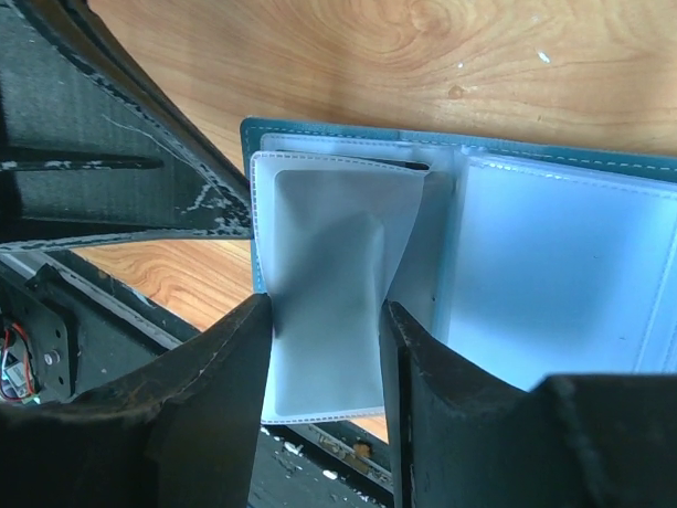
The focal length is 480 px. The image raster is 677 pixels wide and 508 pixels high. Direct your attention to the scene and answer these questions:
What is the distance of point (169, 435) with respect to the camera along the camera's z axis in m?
0.064

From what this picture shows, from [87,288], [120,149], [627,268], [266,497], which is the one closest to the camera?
[627,268]

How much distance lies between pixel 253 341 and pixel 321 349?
3.6 centimetres

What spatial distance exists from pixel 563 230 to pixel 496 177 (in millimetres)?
22

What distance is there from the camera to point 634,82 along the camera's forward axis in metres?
0.126

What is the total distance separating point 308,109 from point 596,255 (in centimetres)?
11.6

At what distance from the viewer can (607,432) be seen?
0.032 meters

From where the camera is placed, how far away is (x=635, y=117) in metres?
0.128

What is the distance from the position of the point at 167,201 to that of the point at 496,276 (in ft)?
0.325

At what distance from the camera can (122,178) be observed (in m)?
0.137

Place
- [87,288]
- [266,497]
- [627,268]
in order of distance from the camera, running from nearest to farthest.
[627,268] < [266,497] < [87,288]

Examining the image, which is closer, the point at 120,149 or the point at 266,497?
the point at 120,149

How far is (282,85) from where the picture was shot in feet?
0.614

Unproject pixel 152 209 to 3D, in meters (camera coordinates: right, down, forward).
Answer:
(-0.056, -0.013, 0.143)

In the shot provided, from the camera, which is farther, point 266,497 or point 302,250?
point 266,497

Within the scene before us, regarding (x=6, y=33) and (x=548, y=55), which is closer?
(x=6, y=33)

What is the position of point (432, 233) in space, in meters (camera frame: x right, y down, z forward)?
(0.029, -0.006, 0.147)

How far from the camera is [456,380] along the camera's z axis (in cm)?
8.1

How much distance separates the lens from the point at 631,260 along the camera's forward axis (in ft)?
0.366

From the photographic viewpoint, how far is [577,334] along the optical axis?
12.4 cm

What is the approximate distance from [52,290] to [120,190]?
0.241 metres

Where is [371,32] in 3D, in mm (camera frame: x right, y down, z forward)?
(12, -77, 162)

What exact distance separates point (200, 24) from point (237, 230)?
0.354ft
